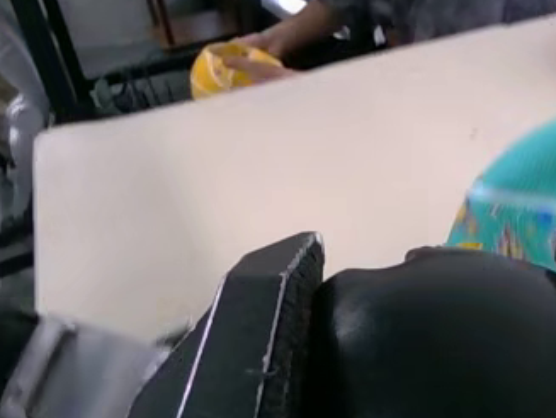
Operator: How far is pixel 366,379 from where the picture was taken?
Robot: ~7.1 centimetres
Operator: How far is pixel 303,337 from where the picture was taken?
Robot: ~7.8 centimetres
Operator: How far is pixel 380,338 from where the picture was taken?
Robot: ~7.3 centimetres
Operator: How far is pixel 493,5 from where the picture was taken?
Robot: ~98.4 centimetres
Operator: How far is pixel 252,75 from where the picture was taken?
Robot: ~111.5 centimetres
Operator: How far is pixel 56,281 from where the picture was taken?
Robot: ~54.8 centimetres
